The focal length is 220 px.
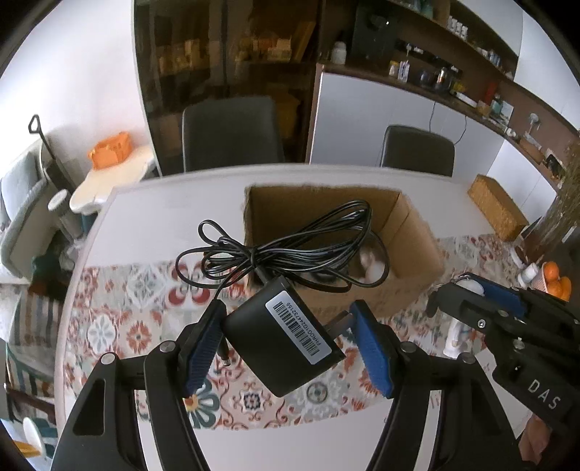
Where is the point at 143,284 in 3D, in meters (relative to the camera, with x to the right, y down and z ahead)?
(-0.269, 0.072, 0.346)

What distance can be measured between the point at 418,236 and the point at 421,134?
0.578 m

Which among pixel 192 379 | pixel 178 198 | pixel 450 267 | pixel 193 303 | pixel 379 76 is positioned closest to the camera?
pixel 192 379

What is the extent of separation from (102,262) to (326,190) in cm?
47.7

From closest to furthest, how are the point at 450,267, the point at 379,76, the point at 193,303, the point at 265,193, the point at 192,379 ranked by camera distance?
1. the point at 192,379
2. the point at 265,193
3. the point at 193,303
4. the point at 450,267
5. the point at 379,76

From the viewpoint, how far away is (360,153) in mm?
1072

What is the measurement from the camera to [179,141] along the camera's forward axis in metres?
1.024

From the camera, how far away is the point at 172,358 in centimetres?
6.6

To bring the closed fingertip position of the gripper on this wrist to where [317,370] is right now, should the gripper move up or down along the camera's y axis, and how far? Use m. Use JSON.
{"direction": "down", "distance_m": 0.022}

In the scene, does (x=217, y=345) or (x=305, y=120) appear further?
(x=305, y=120)

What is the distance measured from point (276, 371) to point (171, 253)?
379 mm

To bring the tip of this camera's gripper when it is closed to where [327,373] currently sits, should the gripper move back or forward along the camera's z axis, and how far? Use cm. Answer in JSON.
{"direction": "forward", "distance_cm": 15.2}

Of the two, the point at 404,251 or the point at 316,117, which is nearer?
the point at 404,251

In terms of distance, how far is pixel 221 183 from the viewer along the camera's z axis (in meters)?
0.535

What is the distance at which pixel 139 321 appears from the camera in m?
0.303

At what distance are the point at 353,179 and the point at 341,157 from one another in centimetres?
59.0

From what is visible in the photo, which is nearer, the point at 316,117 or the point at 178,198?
the point at 178,198

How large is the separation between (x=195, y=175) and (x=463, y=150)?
154.6 cm

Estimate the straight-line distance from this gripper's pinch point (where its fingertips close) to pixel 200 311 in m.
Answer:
0.254

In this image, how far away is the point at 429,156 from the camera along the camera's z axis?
65.3cm

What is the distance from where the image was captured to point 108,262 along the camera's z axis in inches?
14.39

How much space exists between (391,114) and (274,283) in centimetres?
117.1

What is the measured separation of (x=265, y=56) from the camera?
0.781 m

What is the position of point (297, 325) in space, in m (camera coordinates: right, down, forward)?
(0.004, 0.034, 0.093)

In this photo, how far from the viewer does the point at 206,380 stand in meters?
0.263

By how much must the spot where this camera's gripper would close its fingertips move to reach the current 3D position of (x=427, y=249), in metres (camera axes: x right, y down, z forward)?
(0.186, -0.031, 0.124)

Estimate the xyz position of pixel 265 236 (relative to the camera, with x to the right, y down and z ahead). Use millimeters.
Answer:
(-36, -16, 361)
